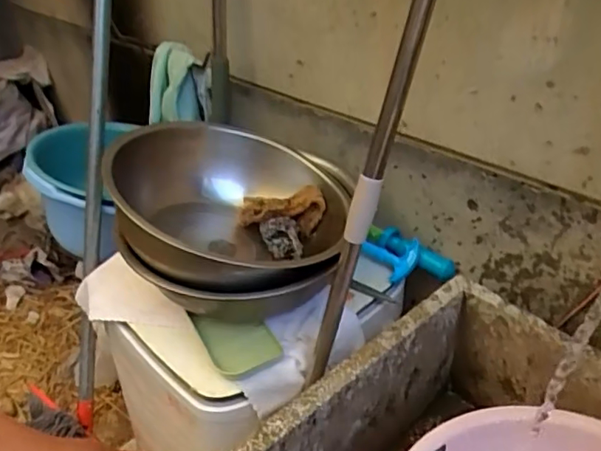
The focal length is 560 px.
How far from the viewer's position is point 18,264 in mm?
1881

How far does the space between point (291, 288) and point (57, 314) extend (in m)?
1.39

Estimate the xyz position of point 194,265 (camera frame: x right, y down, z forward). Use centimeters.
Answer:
(-13.5, 5.1, 71.0)

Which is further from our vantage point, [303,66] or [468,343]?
[303,66]

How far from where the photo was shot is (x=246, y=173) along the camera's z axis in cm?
93.7

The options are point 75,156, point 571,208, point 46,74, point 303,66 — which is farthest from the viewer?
point 46,74

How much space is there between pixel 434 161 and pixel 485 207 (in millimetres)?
100

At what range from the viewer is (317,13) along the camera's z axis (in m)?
0.83

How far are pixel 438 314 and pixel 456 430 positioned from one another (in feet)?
0.48

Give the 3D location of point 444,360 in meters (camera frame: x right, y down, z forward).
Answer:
(0.209, 0.197, 0.824)

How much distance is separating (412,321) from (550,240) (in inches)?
8.33

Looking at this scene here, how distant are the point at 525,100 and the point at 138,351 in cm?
63.4

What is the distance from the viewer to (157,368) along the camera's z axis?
80.4cm

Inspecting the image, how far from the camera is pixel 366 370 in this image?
668 millimetres

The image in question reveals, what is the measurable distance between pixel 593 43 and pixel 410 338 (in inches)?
15.27

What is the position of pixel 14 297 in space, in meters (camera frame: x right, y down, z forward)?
(-0.960, 0.243, 1.854)

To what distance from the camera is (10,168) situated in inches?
75.73

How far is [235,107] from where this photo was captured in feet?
3.55

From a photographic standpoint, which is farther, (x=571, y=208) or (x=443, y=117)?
(x=443, y=117)

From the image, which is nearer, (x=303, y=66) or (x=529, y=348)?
(x=529, y=348)

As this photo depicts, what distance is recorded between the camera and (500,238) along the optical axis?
0.80 meters

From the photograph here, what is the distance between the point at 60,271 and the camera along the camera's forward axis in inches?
74.60

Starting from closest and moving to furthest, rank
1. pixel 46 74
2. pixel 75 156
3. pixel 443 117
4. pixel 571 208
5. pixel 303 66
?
pixel 571 208 → pixel 443 117 → pixel 303 66 → pixel 75 156 → pixel 46 74
